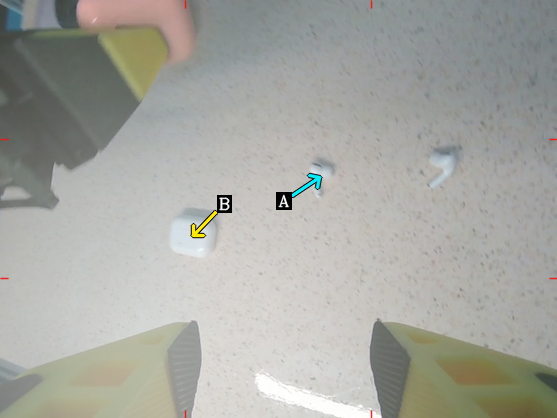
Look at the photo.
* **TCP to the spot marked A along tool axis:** 0.236 m
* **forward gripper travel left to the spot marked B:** 0.252 m
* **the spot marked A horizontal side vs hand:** Right
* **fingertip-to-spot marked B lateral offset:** 0.096 m to the left
